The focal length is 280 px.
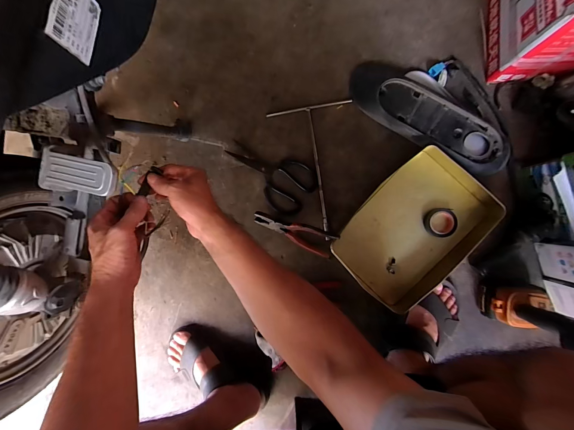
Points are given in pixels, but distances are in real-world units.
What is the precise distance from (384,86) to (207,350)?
2.294 feet

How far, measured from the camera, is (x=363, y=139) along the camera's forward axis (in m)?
0.635

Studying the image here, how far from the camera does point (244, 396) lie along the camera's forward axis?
583 mm

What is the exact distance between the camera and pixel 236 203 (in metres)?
0.663

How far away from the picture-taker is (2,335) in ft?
1.298

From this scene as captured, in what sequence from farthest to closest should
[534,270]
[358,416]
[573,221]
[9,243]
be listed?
[534,270], [573,221], [9,243], [358,416]

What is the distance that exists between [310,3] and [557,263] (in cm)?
77.8

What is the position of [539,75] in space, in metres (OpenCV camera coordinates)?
(0.521, -0.289, 0.579)

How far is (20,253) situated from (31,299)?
12.8 centimetres

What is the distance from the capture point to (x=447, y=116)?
1.946 ft

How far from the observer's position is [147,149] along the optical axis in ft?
2.227

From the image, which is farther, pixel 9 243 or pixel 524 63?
pixel 524 63

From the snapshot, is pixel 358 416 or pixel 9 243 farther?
pixel 9 243

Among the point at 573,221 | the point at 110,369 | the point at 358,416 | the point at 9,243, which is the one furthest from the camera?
the point at 573,221

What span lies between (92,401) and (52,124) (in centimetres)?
38.7

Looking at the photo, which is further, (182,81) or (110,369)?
(182,81)

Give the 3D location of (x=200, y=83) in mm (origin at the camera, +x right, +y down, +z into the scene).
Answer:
(-203, -311, 662)

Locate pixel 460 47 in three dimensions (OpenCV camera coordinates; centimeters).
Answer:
(38.5, -37.3, 62.3)

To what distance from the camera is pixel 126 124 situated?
1.727ft

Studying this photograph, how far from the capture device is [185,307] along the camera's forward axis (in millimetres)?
673

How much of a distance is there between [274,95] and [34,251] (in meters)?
0.534

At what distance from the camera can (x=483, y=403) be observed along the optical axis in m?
0.242

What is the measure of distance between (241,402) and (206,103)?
0.659 metres
